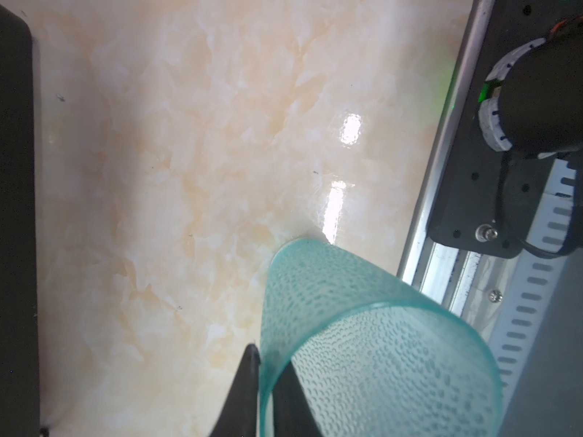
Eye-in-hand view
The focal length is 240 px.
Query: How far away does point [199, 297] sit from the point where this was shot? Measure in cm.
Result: That's 18.1 cm.
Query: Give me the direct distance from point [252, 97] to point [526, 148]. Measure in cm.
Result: roughly 17.1 cm
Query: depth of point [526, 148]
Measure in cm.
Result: Estimated at 16.4 cm.
